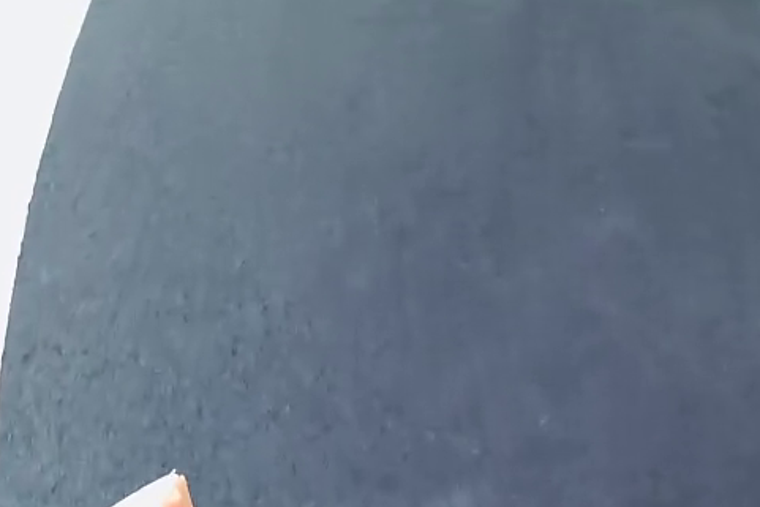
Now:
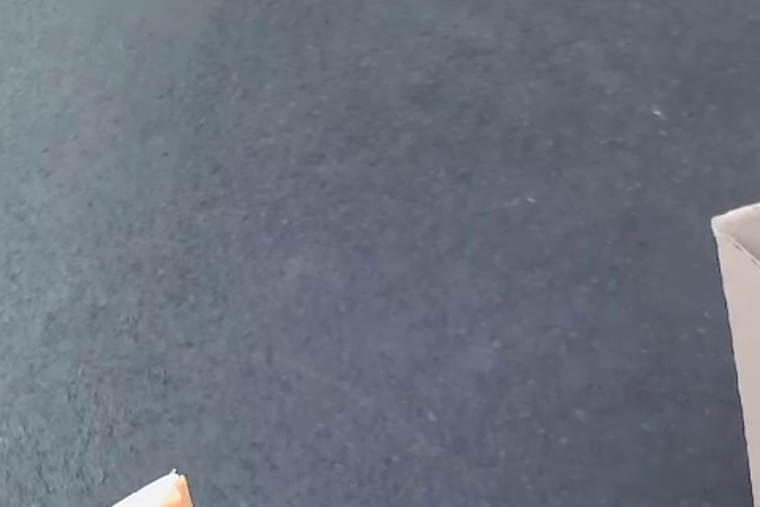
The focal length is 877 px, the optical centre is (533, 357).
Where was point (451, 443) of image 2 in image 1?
[738, 390]
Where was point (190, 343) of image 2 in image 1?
[501, 274]
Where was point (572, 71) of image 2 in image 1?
out of view
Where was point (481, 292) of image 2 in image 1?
out of view
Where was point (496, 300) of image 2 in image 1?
out of view
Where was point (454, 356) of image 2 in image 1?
[746, 319]
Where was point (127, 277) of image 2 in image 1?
[438, 209]
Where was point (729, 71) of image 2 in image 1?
out of view
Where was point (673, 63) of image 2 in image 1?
out of view
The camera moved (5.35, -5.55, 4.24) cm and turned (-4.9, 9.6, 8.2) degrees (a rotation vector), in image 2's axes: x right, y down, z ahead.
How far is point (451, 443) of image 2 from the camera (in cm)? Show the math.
Same point in image 1: (738, 390)
Lens distortion: small
With the camera's turn undone = (738, 390) rotated by (4.9, -9.6, -8.2) degrees = (585, 297)
Disparity in y = 297 - 443 = -146 px
Pixels from centre = 297 - 357 = -60 px
Depth = (focal length · move down - pixels from centre · move ahead) / disparity = (877 · (-5.55) - (-60) · 4.24) / (-146) = (-4867.35 - (-254.4)) / (-146) = -4612.95 / (-146) = 31.6 cm
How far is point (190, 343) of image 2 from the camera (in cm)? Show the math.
Same point in image 1: (501, 274)
Lens distortion: too large to triangulate
Estimated depth ≈ 32.5 cm
